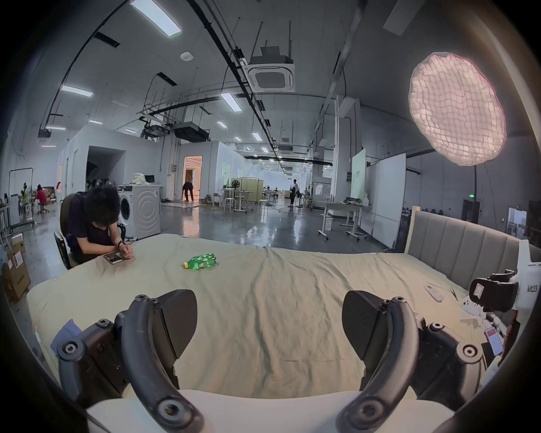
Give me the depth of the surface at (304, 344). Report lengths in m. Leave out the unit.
0.33

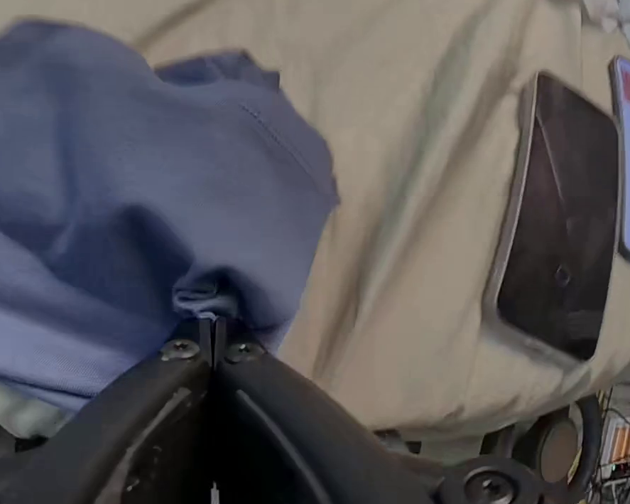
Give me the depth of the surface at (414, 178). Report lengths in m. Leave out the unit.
0.19

